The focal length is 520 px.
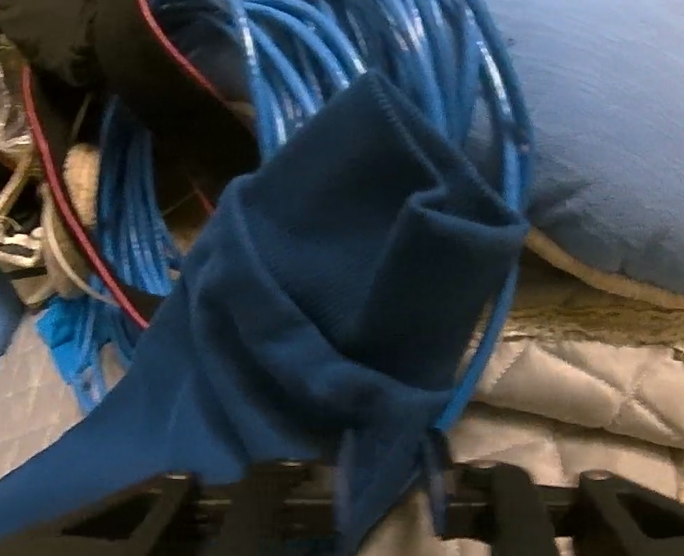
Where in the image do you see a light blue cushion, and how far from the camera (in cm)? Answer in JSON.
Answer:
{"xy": [654, 119], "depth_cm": 15.5}

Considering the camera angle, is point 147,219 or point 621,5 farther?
point 147,219

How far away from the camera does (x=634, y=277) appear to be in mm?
163

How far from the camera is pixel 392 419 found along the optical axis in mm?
136

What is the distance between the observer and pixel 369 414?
13.7 cm

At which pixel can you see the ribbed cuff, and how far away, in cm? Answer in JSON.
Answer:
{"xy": [422, 176], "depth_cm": 12.7}

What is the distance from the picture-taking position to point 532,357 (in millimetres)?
185

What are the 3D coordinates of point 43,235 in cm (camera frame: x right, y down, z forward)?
(-24.1, -3.7, 37.0)

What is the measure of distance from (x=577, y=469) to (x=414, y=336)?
0.093 meters

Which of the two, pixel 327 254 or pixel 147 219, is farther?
pixel 147 219

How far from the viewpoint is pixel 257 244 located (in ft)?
0.485

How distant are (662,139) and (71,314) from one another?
414 mm

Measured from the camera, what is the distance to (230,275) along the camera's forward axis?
0.496ft

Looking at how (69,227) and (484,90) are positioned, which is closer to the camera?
(484,90)

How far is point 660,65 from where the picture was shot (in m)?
0.159

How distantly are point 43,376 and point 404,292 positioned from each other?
364mm

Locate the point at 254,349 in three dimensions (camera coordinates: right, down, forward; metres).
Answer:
(-0.026, 0.021, 0.150)

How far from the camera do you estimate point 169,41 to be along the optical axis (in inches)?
9.66
